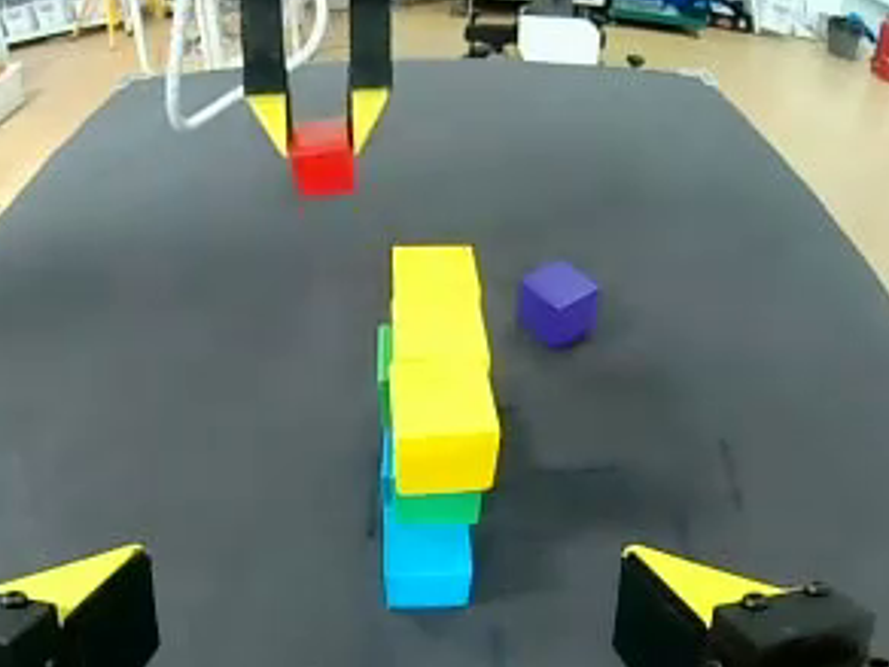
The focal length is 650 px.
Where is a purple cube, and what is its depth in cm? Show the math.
Location: (555, 293)
Edges: (558, 263), (558, 345)
Apparent size = 345 − 263 = 82 px
Physical size ≈ 4.4 cm
Distance from the camera = focal length × physical size / apparent size = 650 × 4.4 / 82 = 34.9 cm
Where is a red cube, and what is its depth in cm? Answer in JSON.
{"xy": [318, 147], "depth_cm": 31.6}
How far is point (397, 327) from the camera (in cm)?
21.2
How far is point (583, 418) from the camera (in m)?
0.295
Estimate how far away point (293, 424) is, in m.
0.295
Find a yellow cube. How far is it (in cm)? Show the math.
Location: (439, 400)
Edges: (444, 363), (444, 491)
Apparent size = 491 − 363 = 128 px
Physical size ≈ 3.9 cm
Distance from the camera = focal length × physical size / apparent size = 650 × 3.9 / 128 = 19.8 cm
